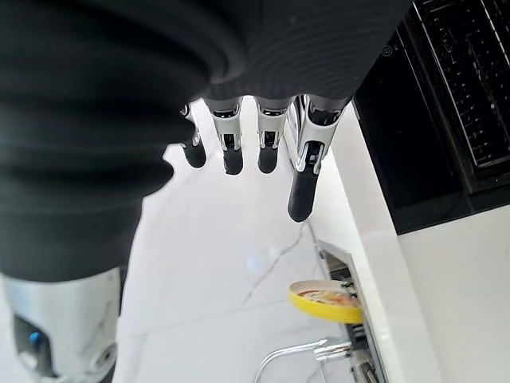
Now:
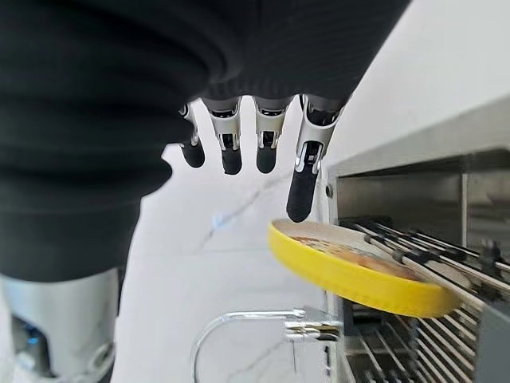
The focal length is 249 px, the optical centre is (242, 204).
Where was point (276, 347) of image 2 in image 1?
[314, 375]
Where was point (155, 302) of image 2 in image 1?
[216, 351]
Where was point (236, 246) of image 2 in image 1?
[268, 298]
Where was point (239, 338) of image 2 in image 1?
[284, 372]
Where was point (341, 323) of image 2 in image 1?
[351, 343]
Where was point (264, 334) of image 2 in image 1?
[303, 366]
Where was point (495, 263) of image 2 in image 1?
hidden
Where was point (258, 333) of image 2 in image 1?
[298, 365]
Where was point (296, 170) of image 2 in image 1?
on the gripper
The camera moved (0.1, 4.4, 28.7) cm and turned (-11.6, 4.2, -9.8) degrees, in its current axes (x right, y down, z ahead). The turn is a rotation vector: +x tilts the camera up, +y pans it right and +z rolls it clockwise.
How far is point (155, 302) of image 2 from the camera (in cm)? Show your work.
Same point in image 1: (216, 351)
Lens distortion: small
Without the rotation = (216, 351) rotated by (11.6, -4.2, 9.8) degrees = (182, 284)
Disparity in x = 182 - 155 = 27 px
Pixels from centre = 182 - 242 = -60 px
Depth = (focal length * move right - pixels from centre * move ahead) / disparity = (249 * 0.1 - (-60) * 28.7) / 27 = (24.9 - (-1722)) / 27 = 1746.9 / 27 = 64.7 cm
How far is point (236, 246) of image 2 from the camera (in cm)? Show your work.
Same point in image 1: (268, 298)
Lens distortion: small
Without the rotation = (268, 298) rotated by (11.6, -4.2, 9.8) degrees = (238, 245)
Disparity in x = 238 - 236 = 2 px, too small to triangulate
Depth by eye ~ 61.2 cm
